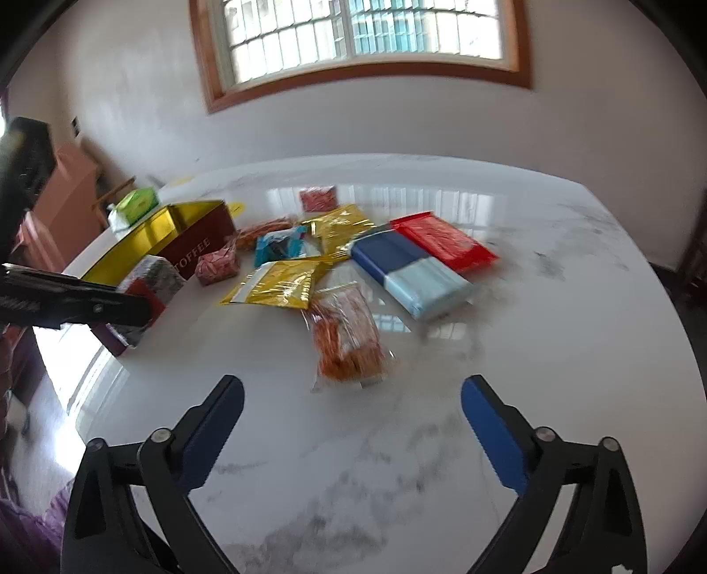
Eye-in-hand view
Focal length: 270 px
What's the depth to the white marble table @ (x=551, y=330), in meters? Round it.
Around 0.17 m.
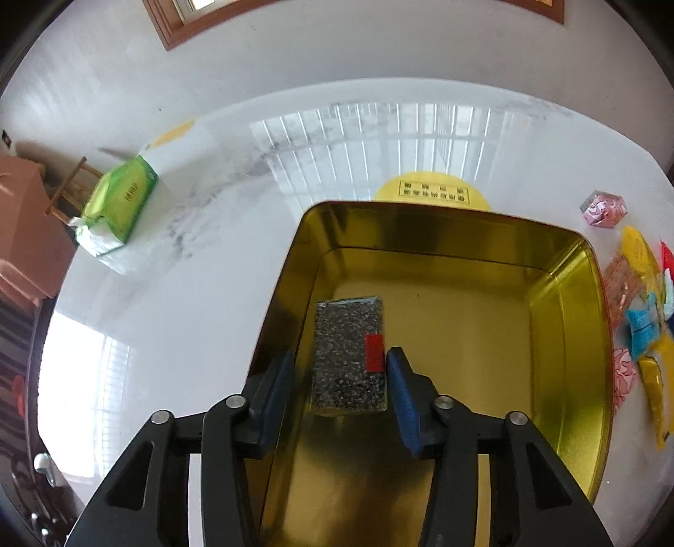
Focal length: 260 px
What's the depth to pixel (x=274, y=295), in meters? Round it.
Around 0.12 m.
